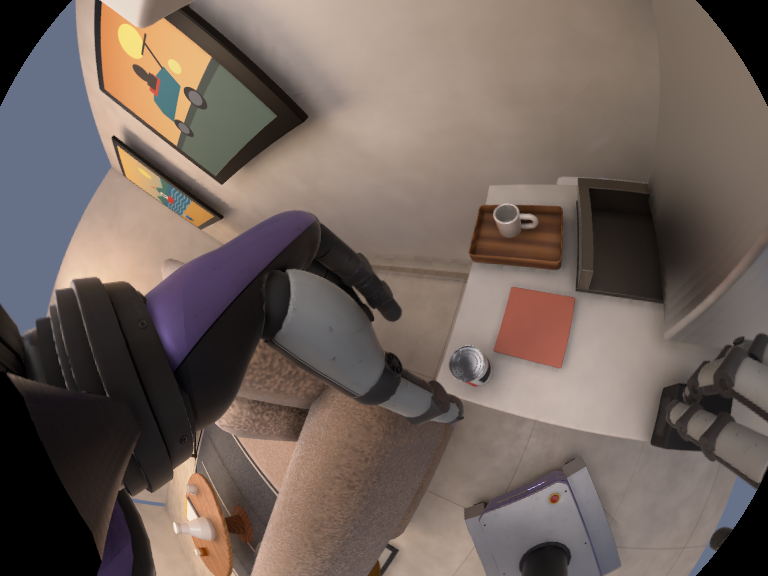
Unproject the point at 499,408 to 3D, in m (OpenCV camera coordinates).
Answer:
(0.183, 0.191, 0.346)

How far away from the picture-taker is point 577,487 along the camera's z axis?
0.577 m

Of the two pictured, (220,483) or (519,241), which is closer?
(519,241)

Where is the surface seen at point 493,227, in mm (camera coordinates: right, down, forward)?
(230, -127, 493)

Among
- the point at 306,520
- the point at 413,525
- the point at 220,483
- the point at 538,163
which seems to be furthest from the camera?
the point at 220,483

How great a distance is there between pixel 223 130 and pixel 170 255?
345.7 cm

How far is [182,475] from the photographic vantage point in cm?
243.5

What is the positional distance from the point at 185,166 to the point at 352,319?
223.9 cm

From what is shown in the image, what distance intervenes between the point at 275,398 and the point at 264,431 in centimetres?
10.8

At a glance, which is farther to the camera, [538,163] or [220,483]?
[220,483]

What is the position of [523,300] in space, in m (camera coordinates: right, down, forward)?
(0.239, 0.021, 0.393)

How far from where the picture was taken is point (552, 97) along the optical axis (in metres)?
0.412

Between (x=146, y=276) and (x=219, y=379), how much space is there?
4394mm

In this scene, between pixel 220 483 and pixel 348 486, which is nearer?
pixel 348 486

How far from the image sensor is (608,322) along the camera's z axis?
29.6cm

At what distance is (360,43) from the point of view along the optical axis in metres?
0.458

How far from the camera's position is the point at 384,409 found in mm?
462

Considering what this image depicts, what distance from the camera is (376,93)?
2.027ft

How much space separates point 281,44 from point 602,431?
3.838 ft

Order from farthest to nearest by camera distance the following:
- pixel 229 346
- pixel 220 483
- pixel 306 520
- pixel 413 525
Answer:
pixel 220 483, pixel 413 525, pixel 306 520, pixel 229 346

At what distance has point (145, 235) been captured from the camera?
2594 mm

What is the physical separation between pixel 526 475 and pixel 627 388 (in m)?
0.980

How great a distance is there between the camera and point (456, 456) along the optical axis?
3.479 feet
